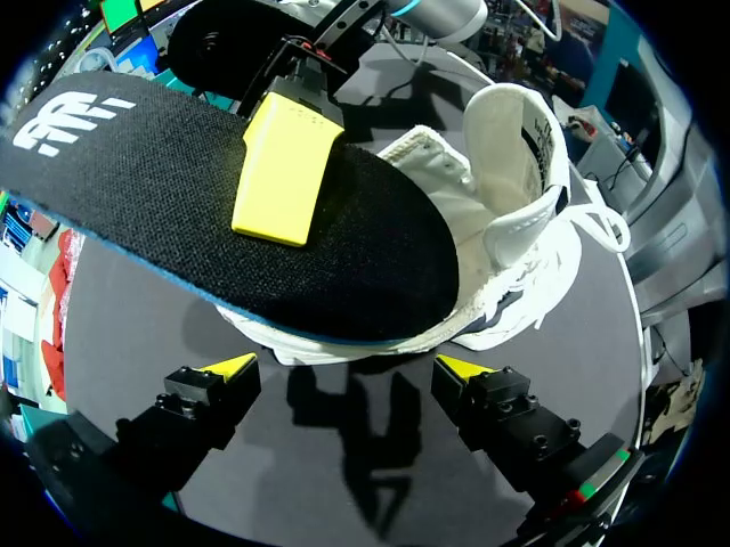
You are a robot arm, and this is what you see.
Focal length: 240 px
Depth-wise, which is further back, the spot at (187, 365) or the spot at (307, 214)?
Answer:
The spot at (187, 365).
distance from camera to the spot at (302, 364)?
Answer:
17.3 centimeters.
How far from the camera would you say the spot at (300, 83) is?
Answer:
6.0 centimeters.
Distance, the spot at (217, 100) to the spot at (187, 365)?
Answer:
43.0 centimeters.
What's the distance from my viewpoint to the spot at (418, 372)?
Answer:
16.9 centimeters.
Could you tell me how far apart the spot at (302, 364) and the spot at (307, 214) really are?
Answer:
14.3 centimeters.
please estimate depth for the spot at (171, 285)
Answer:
20.9 centimeters.
